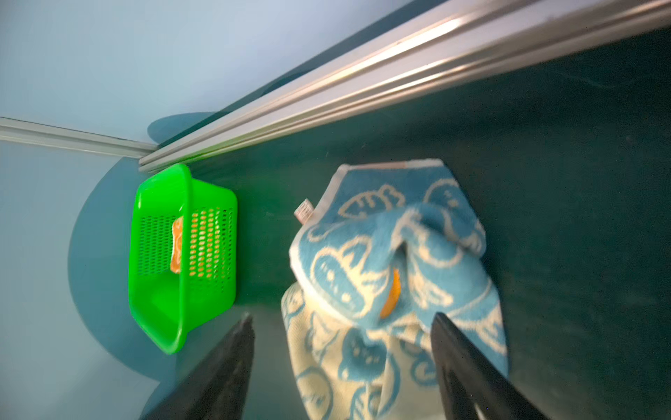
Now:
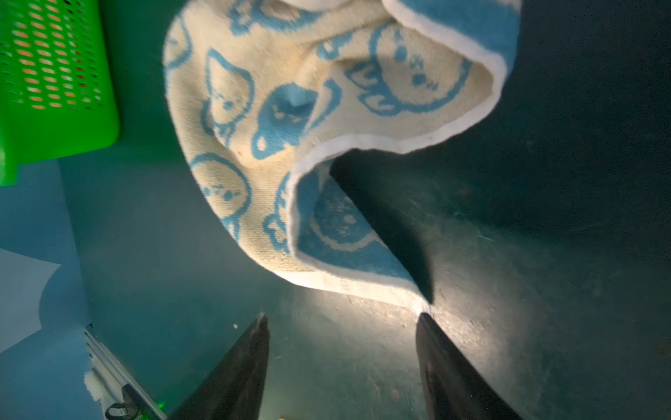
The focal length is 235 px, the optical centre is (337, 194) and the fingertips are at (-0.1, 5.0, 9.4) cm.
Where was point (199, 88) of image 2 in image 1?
[305, 324]
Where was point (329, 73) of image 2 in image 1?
[390, 345]
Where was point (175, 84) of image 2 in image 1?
[293, 326]
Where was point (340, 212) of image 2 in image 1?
out of view
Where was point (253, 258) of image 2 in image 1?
out of view
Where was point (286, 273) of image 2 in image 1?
out of view
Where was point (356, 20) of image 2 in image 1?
[406, 322]
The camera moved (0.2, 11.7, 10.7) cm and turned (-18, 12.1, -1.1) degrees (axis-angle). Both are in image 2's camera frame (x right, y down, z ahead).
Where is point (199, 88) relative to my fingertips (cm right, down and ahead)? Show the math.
In image 1: (305, 324)
Lens distortion: small, but non-square pixels can throw off triangulation
Depth by eye: about 15.5 cm
Right of the camera: about -9.2 cm
Down from the camera: about -6.5 cm
Offset = (right, down, depth) - fingertips = (-9.2, -6.5, 15.5) - (-0.1, 5.0, 9.4) = (-9.1, -11.5, 6.1) cm
Between the fingers? no
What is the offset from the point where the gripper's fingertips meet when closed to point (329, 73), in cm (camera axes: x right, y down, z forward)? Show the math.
In image 1: (390, 345)
Lens distortion: small, but non-square pixels can throw off triangulation
Depth by eye: about 12.0 cm
Right of the camera: about -0.4 cm
Down from the camera: about -5.8 cm
Offset = (right, down, depth) - fingertips = (-0.4, -5.8, 12.0) - (-0.1, 5.0, 9.4) = (-0.3, -10.8, 2.6) cm
Between the fingers? no
